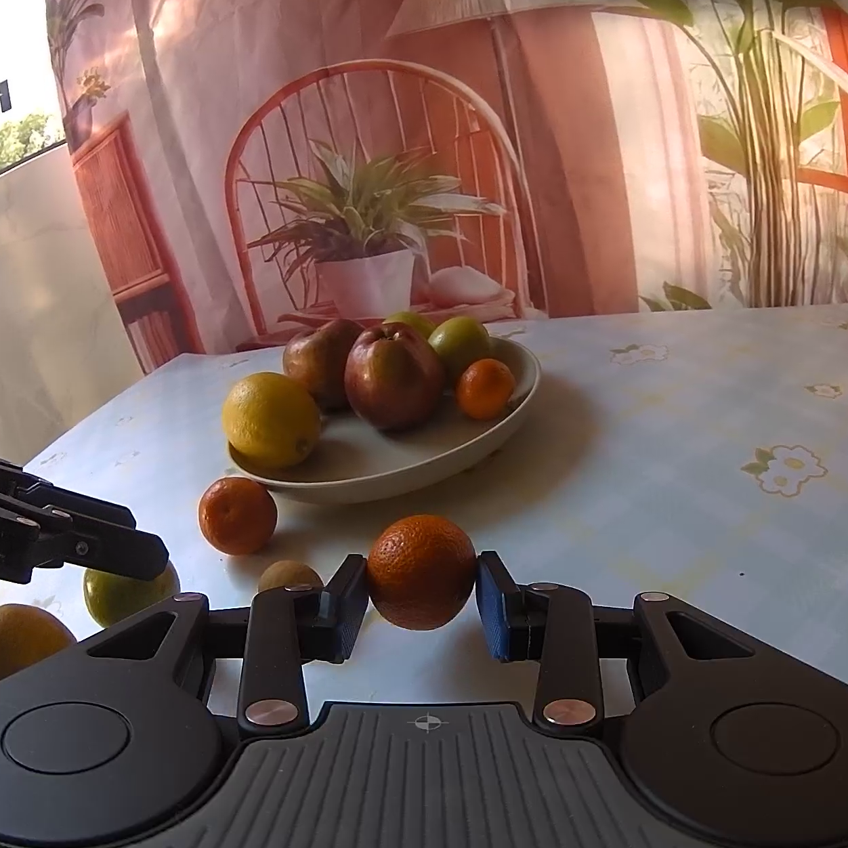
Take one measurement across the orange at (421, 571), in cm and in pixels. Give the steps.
True size ≈ 3.2 cm
Endpoints: (421, 515), (421, 630)
Apparent size = 630 - 515 = 115 px
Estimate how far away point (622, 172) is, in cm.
45.4
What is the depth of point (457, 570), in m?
0.131
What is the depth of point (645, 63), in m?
0.371
